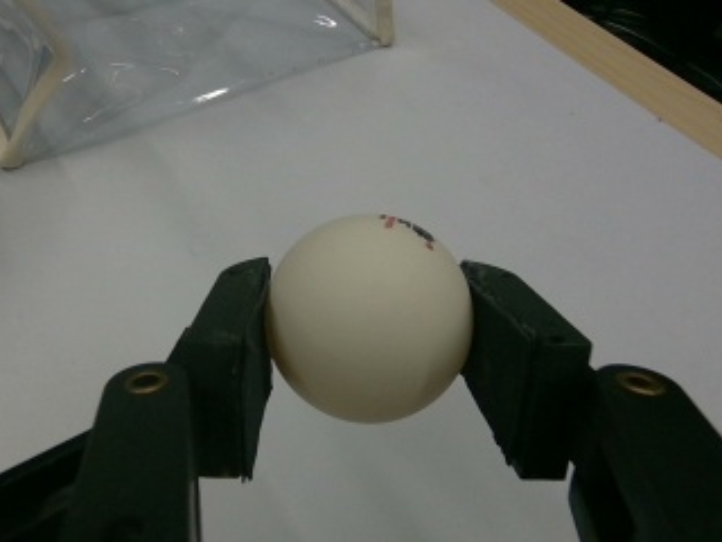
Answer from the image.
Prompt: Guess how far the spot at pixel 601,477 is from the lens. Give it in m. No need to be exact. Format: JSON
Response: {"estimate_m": 0.07}

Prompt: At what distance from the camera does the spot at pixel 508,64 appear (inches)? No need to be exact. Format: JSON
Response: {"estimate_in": 13}

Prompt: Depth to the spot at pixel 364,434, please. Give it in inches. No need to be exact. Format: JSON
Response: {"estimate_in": 7}

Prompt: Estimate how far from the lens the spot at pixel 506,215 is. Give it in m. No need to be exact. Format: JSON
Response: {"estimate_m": 0.26}

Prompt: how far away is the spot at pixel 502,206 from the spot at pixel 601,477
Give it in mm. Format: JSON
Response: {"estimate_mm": 211}

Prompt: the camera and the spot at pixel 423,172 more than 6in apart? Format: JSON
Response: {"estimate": true}

